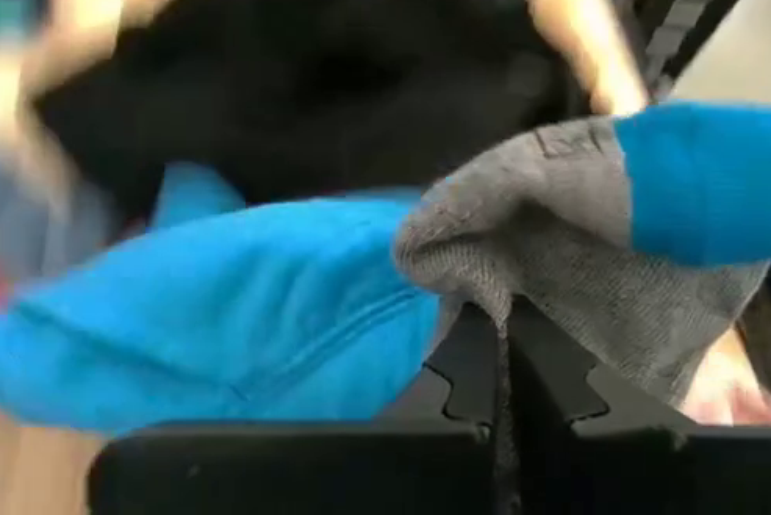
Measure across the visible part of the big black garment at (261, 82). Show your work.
Actual span ≈ 30.6 cm
Opposite edges: (37, 108), (553, 50)
Span in pixels = √((553 - 37)² + (108 - 50)²) = 519 px
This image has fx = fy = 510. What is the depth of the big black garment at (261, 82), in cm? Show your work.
Distance from the camera = focal length · actual span / span in pixels = 510 · 30.6 / 519 = 30.1 cm
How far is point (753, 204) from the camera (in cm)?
9.1
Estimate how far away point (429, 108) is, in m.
0.26
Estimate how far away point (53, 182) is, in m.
0.29
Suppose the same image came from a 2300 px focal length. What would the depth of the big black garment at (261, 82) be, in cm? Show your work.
Distance from the camera = focal length · actual span / span in pixels = 2300 · 30.6 / 519 = 135.6 cm
